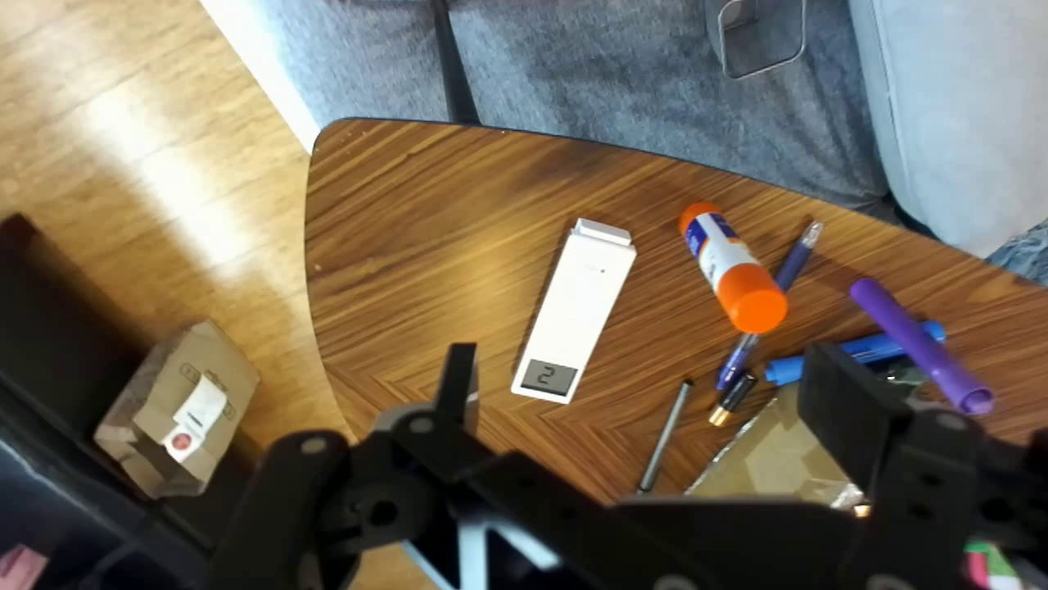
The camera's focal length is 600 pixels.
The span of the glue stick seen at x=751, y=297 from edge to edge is 24 millimeters.
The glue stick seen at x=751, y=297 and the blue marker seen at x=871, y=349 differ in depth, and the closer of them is the glue stick.
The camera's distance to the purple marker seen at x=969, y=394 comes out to 311 millimeters.
